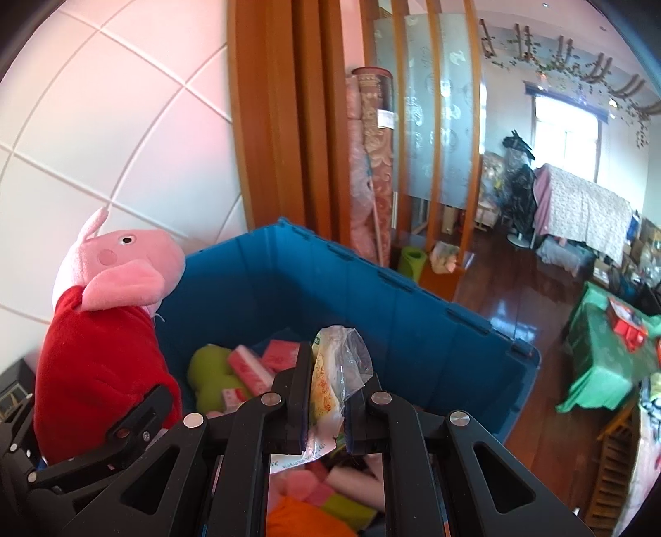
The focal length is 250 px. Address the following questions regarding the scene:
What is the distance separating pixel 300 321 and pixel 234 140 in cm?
60.6

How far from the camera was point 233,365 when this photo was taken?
0.464 metres

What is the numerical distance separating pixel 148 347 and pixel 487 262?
3.053m

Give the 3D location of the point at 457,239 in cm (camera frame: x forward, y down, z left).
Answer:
(272.0, -50.5, -156.5)

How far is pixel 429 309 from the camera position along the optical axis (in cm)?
31.7

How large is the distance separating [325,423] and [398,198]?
5.002 feet

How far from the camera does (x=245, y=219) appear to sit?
0.935 metres

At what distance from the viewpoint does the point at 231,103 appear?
0.623m

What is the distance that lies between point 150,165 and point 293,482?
0.846 m

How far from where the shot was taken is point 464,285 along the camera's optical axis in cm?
215.1

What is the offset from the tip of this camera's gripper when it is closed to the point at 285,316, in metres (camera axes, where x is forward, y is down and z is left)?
(0.555, 0.057, 0.111)

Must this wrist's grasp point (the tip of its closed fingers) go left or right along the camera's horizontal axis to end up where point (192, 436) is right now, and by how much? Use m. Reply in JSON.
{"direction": "left", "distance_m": 0.039}

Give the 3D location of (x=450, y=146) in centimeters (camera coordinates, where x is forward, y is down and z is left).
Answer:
(110.6, -73.1, -67.3)

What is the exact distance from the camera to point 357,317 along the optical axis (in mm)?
447

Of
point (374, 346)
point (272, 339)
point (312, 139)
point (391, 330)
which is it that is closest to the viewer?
point (391, 330)

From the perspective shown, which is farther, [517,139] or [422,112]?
[517,139]

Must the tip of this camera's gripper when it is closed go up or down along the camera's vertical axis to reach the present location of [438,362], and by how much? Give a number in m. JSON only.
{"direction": "down", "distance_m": 0.078}

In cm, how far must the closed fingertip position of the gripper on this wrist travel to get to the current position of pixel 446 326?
23.2

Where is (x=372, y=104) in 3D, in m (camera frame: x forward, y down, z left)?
(0.996, -0.855, -0.224)

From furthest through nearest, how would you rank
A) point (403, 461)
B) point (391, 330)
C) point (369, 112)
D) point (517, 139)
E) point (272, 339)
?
point (517, 139) > point (369, 112) > point (272, 339) > point (391, 330) > point (403, 461)

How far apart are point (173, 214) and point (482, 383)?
899mm

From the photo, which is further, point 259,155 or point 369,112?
point 369,112

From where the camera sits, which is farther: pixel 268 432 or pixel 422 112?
pixel 422 112

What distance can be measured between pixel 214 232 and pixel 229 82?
53.5 centimetres

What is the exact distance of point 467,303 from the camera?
1937mm

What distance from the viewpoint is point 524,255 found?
2.573 metres

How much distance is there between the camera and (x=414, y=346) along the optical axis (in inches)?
14.00
